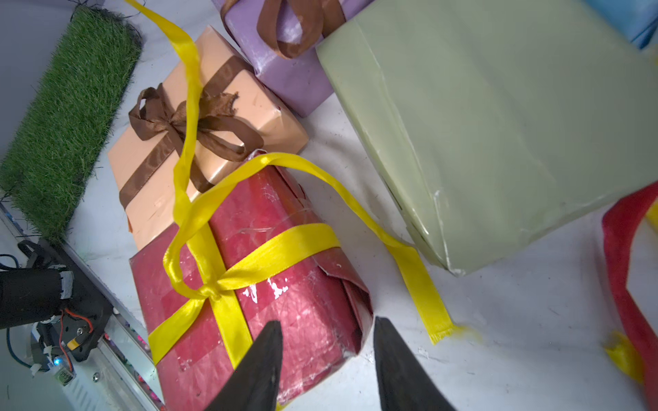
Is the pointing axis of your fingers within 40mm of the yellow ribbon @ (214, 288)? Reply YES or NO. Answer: NO
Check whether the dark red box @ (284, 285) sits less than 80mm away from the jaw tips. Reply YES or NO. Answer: YES
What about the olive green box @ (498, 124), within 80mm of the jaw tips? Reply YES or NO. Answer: NO
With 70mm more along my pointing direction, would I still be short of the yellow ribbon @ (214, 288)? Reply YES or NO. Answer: NO
